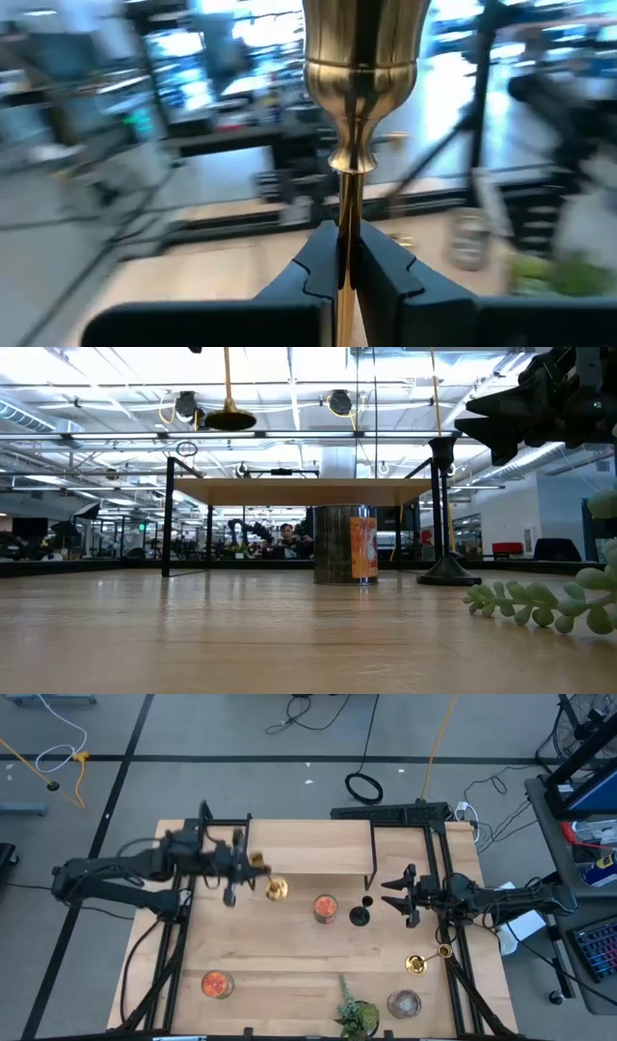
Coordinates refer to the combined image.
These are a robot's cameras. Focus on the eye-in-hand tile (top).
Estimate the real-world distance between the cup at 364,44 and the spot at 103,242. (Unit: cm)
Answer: about 267.7cm
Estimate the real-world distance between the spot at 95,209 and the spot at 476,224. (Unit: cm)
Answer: about 244.9cm
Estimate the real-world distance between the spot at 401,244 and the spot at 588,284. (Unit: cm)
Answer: about 30.1cm
